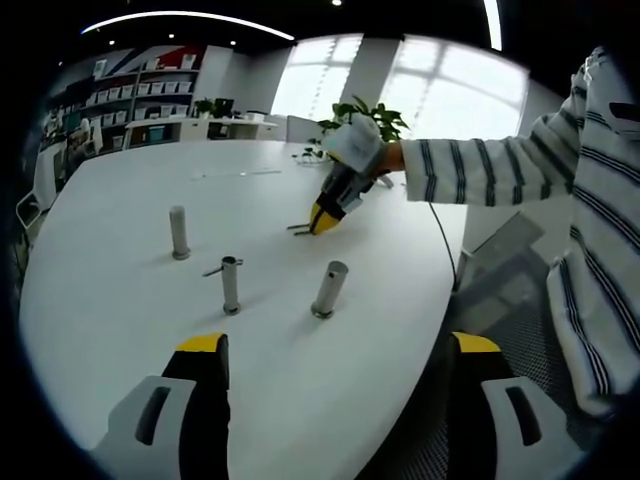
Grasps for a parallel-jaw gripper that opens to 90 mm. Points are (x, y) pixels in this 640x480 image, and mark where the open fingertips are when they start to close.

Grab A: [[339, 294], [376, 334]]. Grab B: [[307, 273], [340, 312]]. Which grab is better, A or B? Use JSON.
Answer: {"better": "B", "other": "finger_hits_object"}

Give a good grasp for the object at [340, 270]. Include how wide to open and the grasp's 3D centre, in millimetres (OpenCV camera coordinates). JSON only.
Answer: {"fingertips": [[310, 282], [348, 297]], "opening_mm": 41, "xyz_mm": [-4, 45, 209]}

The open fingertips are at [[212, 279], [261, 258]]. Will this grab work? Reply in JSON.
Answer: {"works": false, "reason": "slips"}

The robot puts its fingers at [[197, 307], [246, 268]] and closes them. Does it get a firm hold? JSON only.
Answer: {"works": true}

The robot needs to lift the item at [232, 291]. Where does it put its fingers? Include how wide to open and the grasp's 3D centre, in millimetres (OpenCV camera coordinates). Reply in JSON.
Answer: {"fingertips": [[182, 292], [266, 282]], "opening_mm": 81, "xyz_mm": [-98, 38, 170]}

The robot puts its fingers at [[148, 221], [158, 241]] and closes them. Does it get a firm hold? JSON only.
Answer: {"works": false, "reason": "misses"}

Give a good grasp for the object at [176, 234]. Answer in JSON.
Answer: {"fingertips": [[166, 246], [187, 218]]}

